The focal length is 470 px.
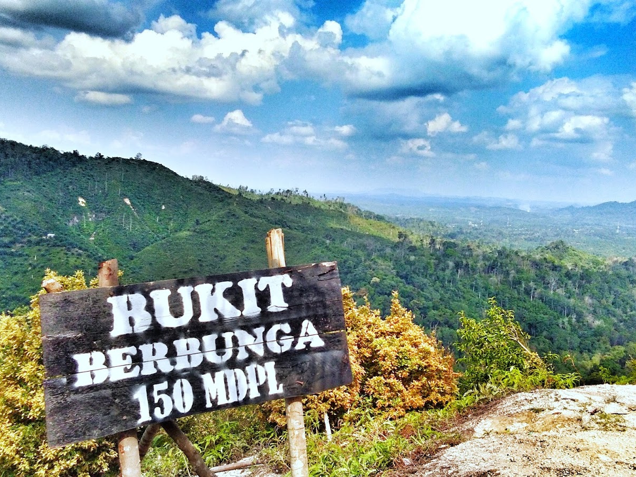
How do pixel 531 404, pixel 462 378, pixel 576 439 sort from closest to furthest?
pixel 576 439 < pixel 531 404 < pixel 462 378

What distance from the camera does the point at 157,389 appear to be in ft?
11.8

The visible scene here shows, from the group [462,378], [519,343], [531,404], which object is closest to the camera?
[531,404]

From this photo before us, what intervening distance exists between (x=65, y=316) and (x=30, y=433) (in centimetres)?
1071

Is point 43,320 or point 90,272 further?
point 90,272

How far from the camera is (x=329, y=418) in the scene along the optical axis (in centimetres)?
1064

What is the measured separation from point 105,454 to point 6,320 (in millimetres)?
4242

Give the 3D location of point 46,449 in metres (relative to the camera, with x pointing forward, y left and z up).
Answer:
(11.62, 6.53, -5.11)

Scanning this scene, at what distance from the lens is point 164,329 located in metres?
3.60

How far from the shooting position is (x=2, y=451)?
1150cm

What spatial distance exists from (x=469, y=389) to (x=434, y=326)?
6722 centimetres

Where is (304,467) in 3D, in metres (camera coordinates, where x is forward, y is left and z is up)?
(4.05, 0.11, -1.97)

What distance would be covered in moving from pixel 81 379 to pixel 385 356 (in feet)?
28.5

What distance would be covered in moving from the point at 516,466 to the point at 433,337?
10343 millimetres

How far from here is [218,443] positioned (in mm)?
7848

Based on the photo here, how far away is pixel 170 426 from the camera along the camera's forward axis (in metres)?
3.76

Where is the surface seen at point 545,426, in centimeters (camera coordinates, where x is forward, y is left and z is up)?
(454, -224, -186)

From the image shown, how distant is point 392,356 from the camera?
11.2m

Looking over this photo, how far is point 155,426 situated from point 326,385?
1.41 metres

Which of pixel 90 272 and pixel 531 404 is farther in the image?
pixel 90 272

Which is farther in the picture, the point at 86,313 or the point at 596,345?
the point at 596,345

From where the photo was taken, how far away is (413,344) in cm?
1227

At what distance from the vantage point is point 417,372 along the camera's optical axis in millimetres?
11775
